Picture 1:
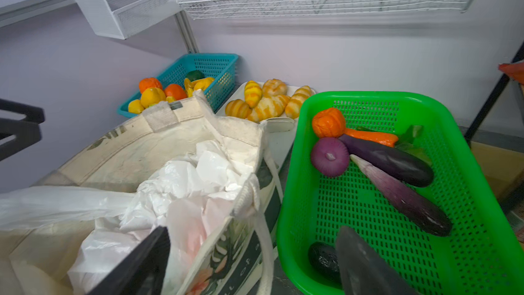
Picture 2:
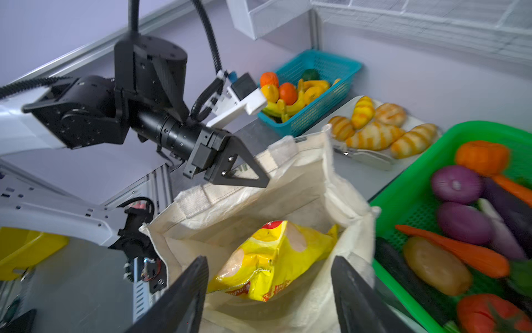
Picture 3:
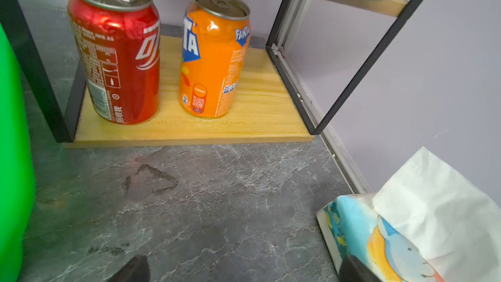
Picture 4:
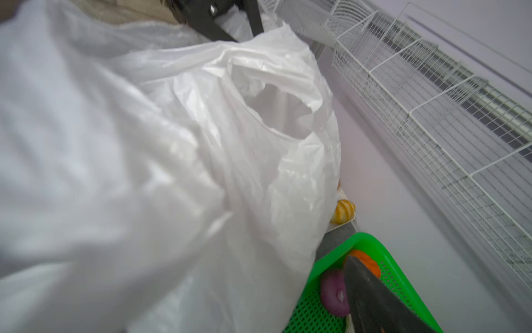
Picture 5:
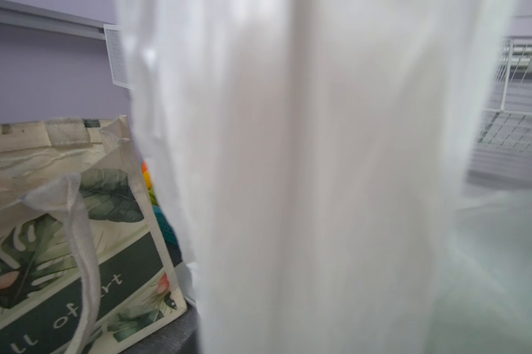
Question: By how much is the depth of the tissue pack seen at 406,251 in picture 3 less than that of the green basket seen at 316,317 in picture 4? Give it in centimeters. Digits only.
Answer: 17.8

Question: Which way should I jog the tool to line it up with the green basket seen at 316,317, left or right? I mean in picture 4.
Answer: right

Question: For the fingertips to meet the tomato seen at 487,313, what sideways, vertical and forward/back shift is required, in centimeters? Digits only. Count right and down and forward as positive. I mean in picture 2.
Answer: (+29.2, +19.5, +7.1)

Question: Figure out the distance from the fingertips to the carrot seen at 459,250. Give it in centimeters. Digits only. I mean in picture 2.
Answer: 39.1

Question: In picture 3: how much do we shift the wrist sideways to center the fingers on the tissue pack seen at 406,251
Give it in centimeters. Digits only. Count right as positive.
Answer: +12.9

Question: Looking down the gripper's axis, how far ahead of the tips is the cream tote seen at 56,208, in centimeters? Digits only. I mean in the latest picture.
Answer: 7.7

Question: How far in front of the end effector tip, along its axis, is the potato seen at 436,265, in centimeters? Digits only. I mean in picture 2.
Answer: 13.0

